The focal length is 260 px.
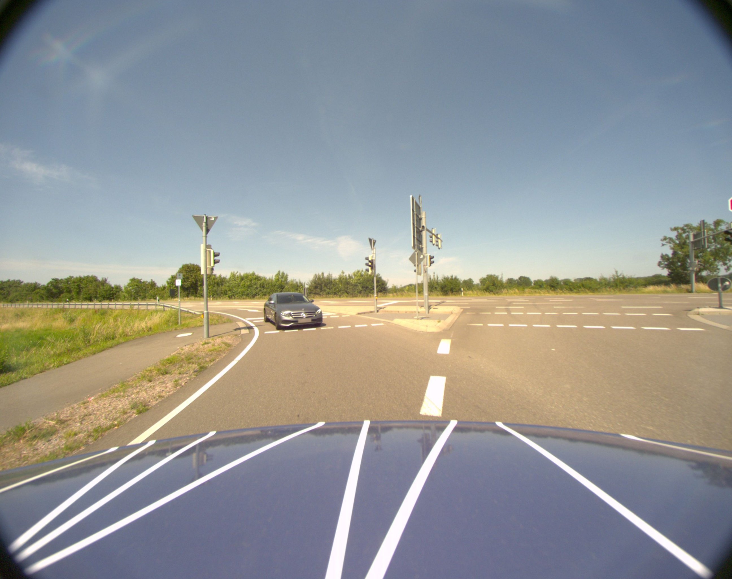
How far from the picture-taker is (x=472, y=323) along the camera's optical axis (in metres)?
10.7

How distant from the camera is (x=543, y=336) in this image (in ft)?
24.9

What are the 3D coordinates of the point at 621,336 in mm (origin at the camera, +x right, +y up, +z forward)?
(7171, -1236, 7264)

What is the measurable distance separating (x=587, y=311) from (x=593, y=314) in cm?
102

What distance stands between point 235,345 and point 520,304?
18770 millimetres

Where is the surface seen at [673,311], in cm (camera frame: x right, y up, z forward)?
(1384, -89, 1162)

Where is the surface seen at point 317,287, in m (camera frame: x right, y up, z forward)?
(-9.04, 0.83, 46.45)

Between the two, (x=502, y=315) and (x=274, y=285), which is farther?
(x=274, y=285)

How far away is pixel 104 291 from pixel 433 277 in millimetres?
97759

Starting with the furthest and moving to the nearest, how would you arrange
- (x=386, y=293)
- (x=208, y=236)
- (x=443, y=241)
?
(x=386, y=293) > (x=443, y=241) > (x=208, y=236)

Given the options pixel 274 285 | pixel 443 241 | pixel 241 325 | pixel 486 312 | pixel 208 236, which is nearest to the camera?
pixel 208 236

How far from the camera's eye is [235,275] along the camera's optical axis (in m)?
61.2

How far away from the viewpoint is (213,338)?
9858 mm

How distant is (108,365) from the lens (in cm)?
698

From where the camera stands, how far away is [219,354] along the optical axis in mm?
7227

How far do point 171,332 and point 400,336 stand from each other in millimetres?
10515

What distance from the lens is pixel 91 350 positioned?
8.94 meters

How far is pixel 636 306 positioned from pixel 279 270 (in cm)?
5251

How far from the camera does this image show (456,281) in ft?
120

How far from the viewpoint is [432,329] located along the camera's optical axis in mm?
8890

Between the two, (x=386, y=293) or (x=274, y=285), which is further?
(x=274, y=285)

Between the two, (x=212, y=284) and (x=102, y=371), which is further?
(x=212, y=284)

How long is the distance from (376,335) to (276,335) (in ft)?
12.8
